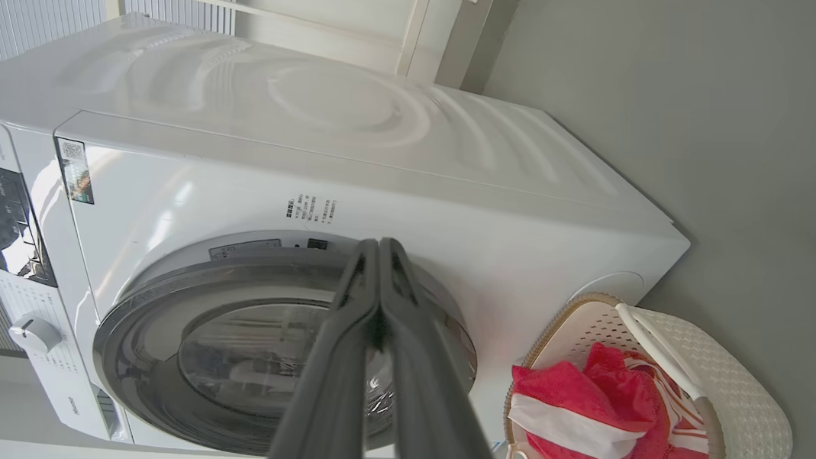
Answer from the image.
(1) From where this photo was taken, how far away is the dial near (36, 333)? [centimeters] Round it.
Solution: 44 cm
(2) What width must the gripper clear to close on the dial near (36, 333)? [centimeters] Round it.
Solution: 5 cm
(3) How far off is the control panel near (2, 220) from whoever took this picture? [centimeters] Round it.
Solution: 37 cm
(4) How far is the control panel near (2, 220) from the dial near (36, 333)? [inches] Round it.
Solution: 7 in
